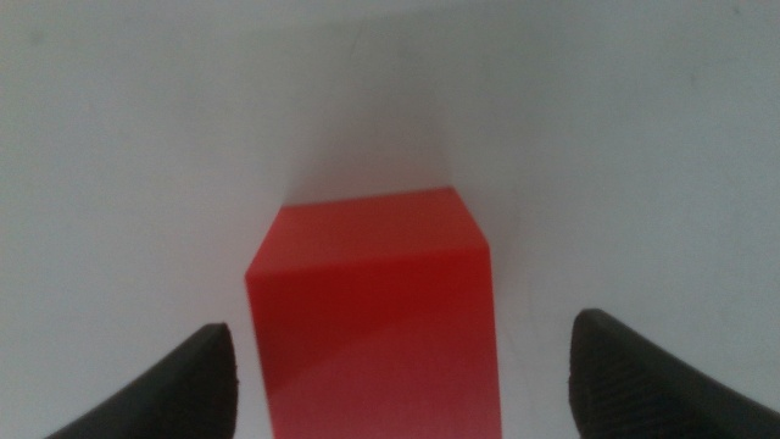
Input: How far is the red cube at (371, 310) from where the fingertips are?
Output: About 1.6 cm straight-line.
